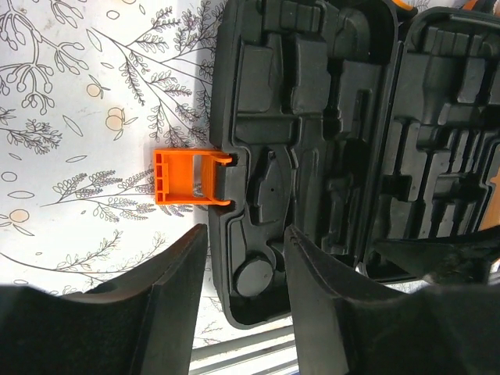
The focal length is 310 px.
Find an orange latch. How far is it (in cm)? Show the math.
Pixel: (174, 163)
Edge pixels: (191, 203), (192, 149)
Apparent size = √((192 − 191)² + (203 − 149)²) = 54 px
Actual size ≈ 3.6 cm
Depth = focal length × actual size / apparent size = 310 × 3.6 / 54 = 20.7 cm
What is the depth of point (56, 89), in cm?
15.8
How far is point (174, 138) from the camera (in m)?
0.20
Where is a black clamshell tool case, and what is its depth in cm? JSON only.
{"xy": [356, 120], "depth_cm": 24.2}
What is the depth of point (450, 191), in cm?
33.0
